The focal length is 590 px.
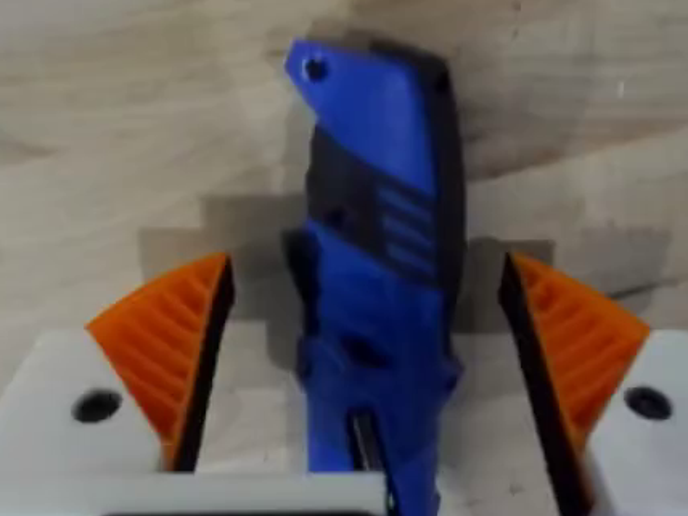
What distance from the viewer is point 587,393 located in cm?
12.3

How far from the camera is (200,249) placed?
178mm

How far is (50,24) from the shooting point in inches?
5.90

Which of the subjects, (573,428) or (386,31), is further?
(386,31)

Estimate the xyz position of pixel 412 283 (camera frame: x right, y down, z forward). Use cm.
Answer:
(1.8, 0.7, 15.0)

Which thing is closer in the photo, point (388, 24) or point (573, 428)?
point (573, 428)

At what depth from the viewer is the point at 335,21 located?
0.493 ft

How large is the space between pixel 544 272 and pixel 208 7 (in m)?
0.114

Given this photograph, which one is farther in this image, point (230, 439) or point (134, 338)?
point (230, 439)

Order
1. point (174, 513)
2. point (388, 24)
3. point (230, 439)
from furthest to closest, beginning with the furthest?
point (230, 439) → point (388, 24) → point (174, 513)

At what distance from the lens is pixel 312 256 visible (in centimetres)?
17.5

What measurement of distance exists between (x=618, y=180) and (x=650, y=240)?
0.024 meters

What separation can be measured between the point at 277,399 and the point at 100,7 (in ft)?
0.428

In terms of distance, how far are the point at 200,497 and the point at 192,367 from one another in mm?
40

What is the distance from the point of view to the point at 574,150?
6.57 inches

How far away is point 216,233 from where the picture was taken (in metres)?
0.176

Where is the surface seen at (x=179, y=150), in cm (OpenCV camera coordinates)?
(-4.6, -3.0, 16.5)

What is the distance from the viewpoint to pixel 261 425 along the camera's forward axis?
0.683 feet

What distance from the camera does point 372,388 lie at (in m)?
0.165

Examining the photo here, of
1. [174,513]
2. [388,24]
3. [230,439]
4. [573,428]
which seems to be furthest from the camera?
[230,439]

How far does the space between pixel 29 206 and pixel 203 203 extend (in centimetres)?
5.0

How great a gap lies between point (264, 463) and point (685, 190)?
0.551ft

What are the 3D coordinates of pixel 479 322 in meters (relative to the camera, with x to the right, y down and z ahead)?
(0.045, 0.021, 0.192)
